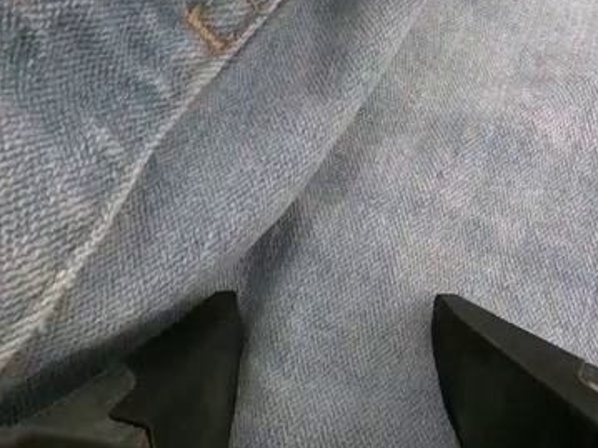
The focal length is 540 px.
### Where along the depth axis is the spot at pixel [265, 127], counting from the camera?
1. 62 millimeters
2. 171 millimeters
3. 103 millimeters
3

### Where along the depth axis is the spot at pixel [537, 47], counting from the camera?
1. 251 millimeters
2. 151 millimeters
2

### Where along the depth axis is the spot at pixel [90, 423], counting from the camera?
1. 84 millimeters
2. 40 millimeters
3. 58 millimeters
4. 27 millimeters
3

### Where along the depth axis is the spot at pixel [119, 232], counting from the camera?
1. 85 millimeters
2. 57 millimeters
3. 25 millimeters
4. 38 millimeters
1

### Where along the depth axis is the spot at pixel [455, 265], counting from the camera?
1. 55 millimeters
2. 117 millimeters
2

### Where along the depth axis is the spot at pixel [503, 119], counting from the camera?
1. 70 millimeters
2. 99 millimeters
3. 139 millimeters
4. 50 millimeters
3

